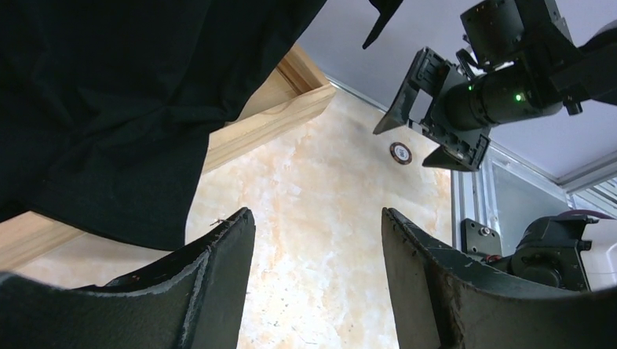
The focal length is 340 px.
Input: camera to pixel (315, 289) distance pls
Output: 36 cm.
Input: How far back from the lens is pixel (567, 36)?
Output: 28 cm.
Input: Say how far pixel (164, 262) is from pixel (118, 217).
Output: 21 cm.
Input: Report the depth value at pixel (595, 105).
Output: 55 cm.
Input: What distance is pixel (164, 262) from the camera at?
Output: 9 cm.
